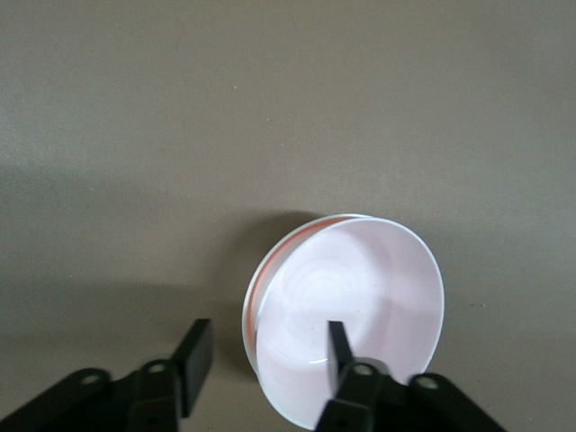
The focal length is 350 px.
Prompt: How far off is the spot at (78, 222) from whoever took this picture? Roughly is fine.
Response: about 20 centimeters

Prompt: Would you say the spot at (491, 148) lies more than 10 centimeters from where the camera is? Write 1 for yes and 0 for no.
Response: 1

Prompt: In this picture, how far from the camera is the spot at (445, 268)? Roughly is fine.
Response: about 26 centimeters

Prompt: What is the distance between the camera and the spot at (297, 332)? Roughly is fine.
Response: about 22 centimeters

